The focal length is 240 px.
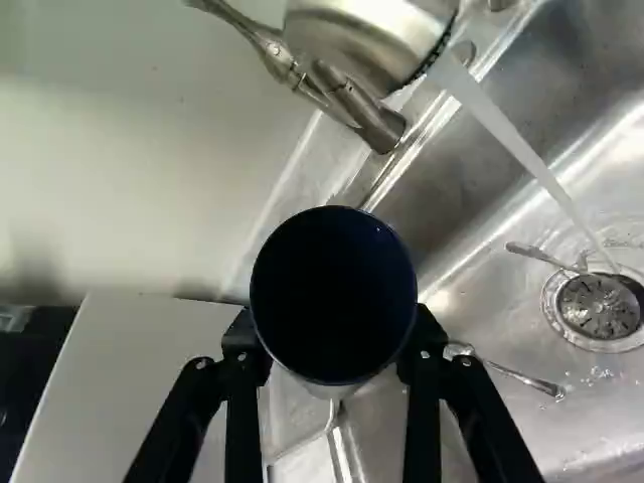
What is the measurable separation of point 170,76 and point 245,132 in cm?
11.0

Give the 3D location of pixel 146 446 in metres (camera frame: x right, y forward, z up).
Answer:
(-0.067, 0.084, -0.070)

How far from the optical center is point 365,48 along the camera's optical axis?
0.319 ft

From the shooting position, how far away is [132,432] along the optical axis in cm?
32.5

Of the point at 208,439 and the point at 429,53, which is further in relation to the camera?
the point at 208,439

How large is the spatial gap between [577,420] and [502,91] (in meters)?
0.403

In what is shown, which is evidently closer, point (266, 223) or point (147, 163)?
point (147, 163)

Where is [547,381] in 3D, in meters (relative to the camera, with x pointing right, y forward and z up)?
(0.286, 0.310, -0.172)

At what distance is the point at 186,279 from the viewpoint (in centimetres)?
56.4

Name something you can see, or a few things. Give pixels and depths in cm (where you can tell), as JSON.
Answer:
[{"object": "running water", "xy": [522, 150]}, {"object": "tap", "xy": [357, 45], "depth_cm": 9.9}, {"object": "cup", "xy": [334, 287]}]

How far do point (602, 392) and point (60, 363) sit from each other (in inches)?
27.90

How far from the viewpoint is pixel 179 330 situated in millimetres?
457

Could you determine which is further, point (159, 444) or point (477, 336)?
point (477, 336)

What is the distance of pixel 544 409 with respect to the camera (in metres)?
0.303

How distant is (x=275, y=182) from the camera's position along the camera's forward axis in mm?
450

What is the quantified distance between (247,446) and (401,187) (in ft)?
1.075

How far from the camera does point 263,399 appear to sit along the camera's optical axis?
1.467 ft

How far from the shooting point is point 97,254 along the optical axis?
461 millimetres
